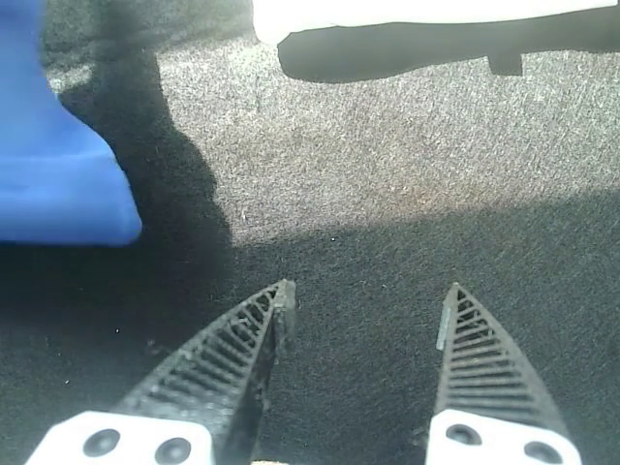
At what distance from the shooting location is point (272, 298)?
12.6cm

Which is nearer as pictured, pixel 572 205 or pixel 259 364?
pixel 259 364

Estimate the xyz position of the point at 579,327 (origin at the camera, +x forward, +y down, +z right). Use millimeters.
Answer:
(211, 48, 131)

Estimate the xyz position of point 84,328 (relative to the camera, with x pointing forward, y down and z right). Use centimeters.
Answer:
(21.3, 4.9, -10.6)

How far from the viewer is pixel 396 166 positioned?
7.96 inches

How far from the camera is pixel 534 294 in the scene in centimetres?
20.9

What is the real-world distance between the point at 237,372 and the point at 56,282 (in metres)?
0.153

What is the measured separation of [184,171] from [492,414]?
0.530 ft

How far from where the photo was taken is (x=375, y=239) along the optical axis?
8.12 inches

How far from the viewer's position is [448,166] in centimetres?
20.1

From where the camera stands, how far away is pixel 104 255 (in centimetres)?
20.7

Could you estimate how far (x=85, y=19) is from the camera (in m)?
0.193

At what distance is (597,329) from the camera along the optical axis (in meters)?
0.210

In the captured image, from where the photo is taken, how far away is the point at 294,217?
0.205 m

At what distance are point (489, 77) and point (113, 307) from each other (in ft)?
0.665

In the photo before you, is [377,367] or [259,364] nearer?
[259,364]

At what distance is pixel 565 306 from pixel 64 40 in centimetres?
25.9

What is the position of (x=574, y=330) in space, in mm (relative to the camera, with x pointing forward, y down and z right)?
(211, 50, 129)

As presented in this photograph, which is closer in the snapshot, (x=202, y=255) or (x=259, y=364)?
(x=259, y=364)

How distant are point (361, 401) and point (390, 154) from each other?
0.120m

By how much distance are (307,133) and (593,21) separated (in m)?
0.134
